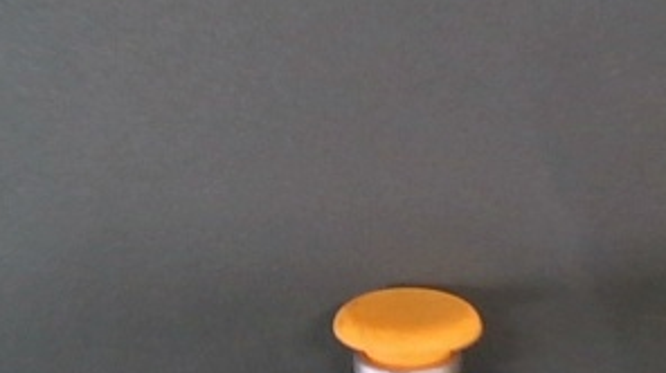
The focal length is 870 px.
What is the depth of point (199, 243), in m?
0.25
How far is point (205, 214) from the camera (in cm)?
24.5
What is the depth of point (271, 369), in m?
0.26
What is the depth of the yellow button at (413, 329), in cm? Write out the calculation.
Actual size ≈ 3.9 cm
Endpoints: (334, 329), (482, 329)
Size in pixels = 482 - 334 = 148 px
Distance = focal length × actual size / size in pixels = 870 × 3.9 / 148 = 22.9 cm
